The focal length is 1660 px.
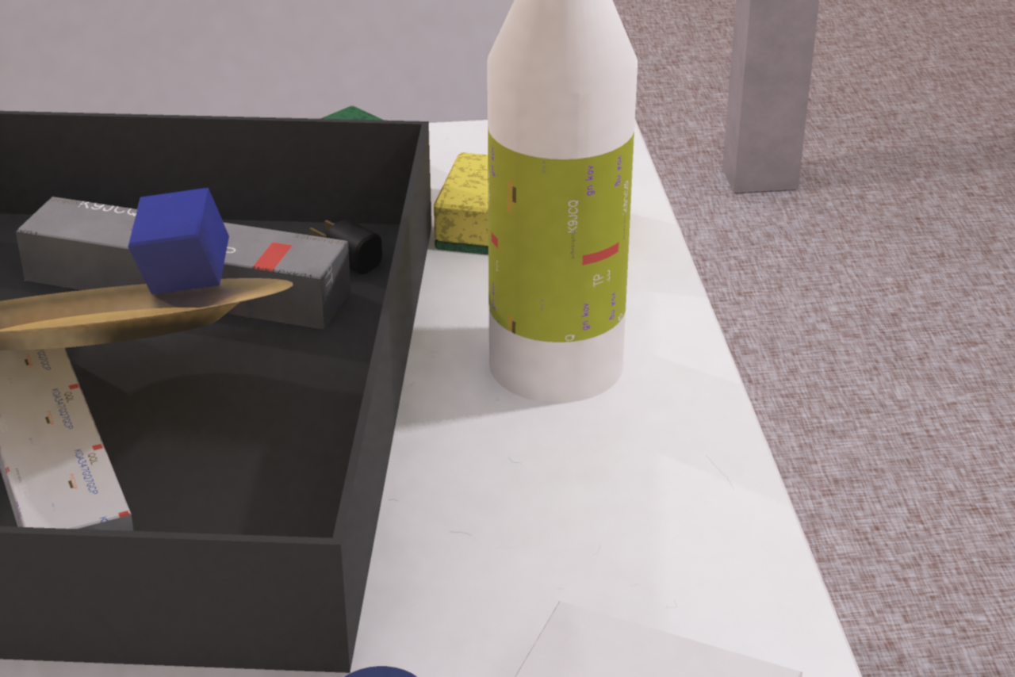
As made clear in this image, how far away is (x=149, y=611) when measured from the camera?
2.385 feet

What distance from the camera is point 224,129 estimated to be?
1038 mm

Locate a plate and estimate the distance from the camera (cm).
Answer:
(120, 308), 90.6 cm

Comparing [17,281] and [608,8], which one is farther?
[17,281]

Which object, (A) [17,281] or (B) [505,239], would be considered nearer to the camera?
(B) [505,239]

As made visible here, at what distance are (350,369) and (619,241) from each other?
173 mm

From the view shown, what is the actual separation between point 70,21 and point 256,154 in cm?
42.3

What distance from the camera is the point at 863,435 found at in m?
2.056

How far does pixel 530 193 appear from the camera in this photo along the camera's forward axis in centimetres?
84.3

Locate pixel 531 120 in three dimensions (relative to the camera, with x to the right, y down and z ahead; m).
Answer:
(0.012, -0.108, 0.821)

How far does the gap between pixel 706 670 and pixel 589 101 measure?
0.282 meters

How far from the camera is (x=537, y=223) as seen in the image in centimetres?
85.1

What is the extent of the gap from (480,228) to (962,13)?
2.374m

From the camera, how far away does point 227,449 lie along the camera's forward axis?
0.872 meters

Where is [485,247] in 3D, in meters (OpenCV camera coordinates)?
(-0.014, -0.057, 1.040)

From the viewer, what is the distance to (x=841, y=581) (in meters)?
1.834

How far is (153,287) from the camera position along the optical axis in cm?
91.2

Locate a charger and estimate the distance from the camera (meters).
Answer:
[358, 244], 1.003 meters

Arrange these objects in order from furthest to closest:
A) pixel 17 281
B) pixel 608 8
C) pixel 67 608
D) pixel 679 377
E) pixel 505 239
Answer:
pixel 17 281 > pixel 679 377 > pixel 505 239 > pixel 608 8 > pixel 67 608
